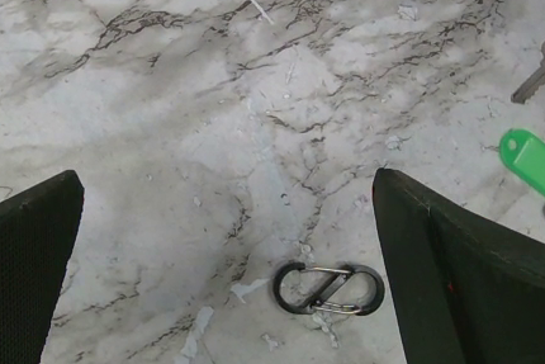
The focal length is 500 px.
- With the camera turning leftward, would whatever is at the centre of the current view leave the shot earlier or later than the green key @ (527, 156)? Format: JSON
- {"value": "later"}
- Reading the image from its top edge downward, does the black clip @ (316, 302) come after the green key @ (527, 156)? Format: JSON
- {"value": "yes"}
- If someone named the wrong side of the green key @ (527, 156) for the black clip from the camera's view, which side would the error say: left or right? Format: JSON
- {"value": "right"}
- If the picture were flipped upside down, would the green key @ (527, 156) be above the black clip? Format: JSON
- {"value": "no"}
